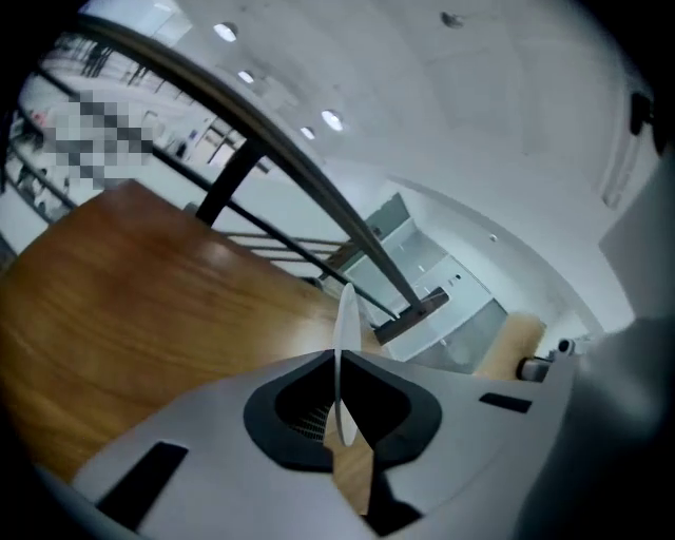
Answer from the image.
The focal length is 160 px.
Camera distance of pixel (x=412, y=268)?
360.8 cm
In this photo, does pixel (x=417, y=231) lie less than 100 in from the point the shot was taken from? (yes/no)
No
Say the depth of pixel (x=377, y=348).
65.6 cm
